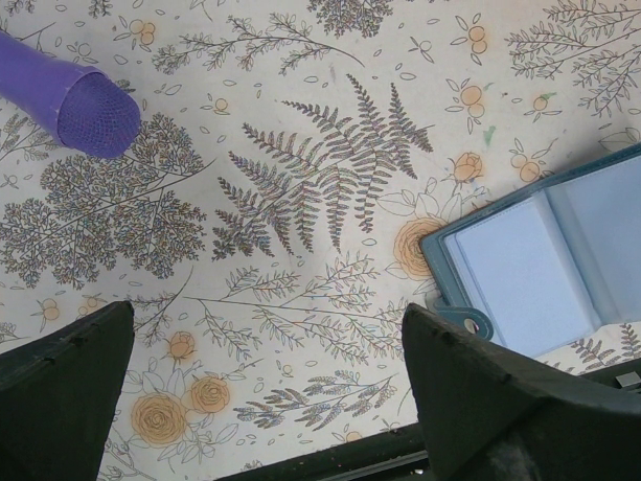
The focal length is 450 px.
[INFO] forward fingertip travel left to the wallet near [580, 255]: 0.094m.
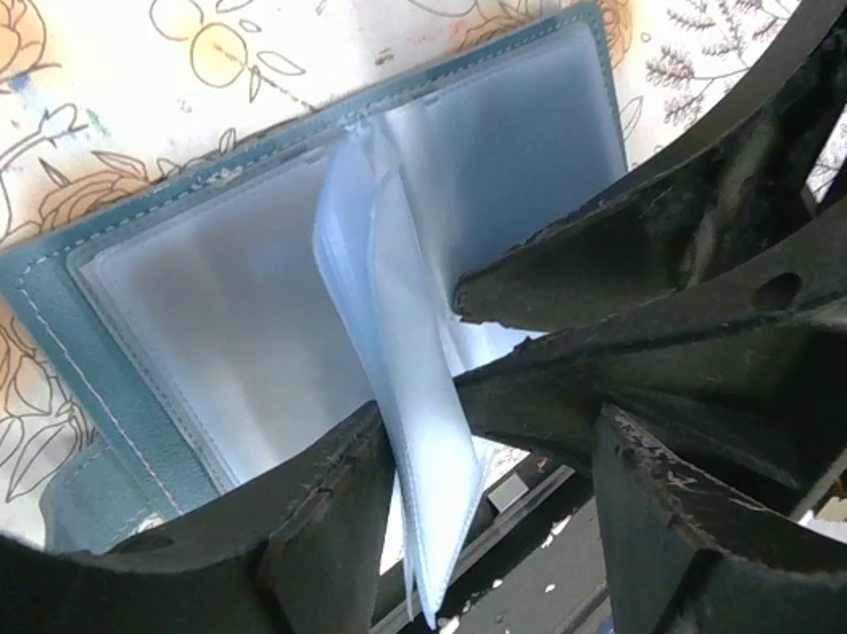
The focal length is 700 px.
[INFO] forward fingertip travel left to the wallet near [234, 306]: 0.022m.
